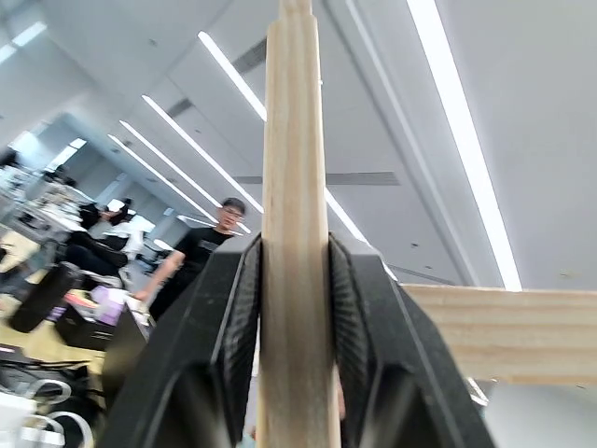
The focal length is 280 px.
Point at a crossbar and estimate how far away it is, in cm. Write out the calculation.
Pixel: (504, 334)
Opposite edges: (499, 379), (502, 289)
Span in the image = sqrt((502 - 499)^2 + (379 - 289)^2) = 90 px
Actual span: about 3.2 cm
Distance = focal length * actual span / span in the image = 280 * 3.2 / 90 = 10.0 cm
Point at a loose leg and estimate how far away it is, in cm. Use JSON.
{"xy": [296, 140], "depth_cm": 10.6}
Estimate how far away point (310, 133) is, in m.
0.11
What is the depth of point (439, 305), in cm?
10.4
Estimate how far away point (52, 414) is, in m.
0.58
